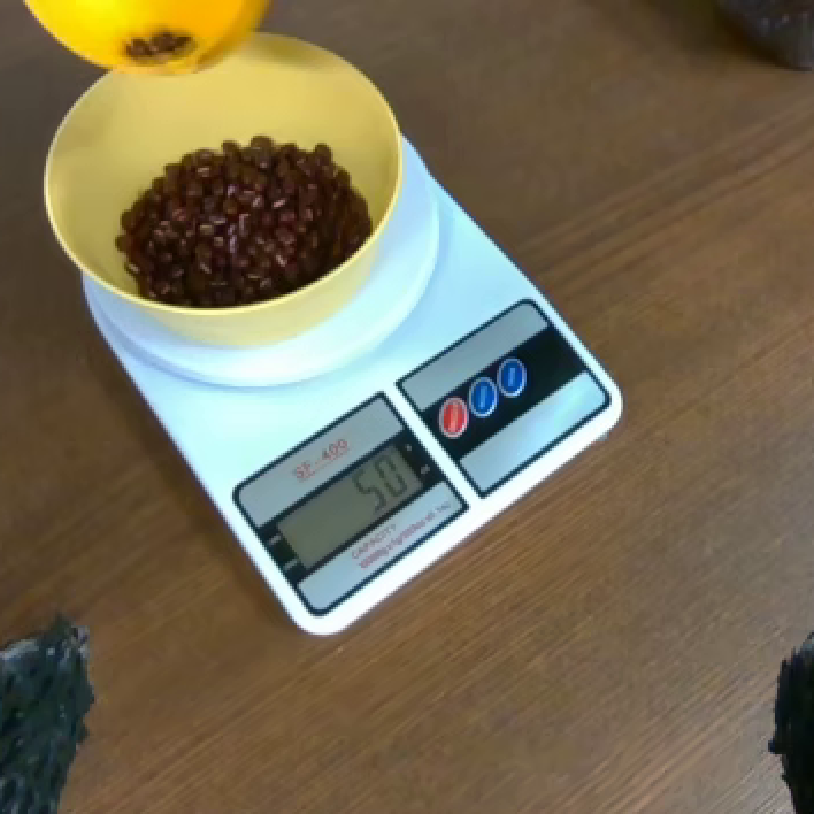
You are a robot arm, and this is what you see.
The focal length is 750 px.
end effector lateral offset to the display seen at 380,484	23mm to the left.
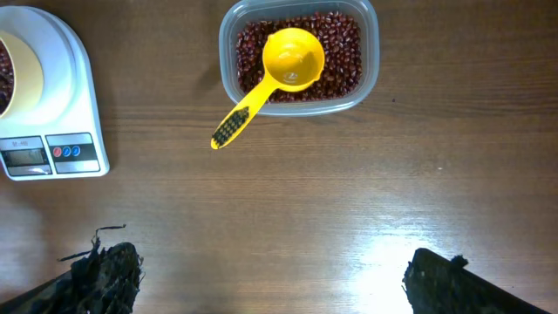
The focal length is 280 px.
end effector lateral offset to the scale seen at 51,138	309mm to the left.
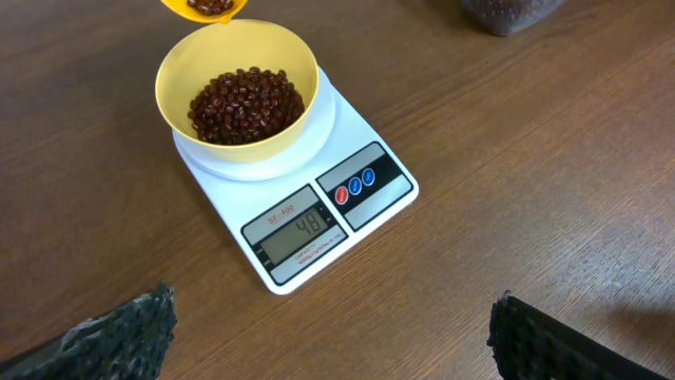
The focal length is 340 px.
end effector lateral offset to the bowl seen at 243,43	80mm to the left.
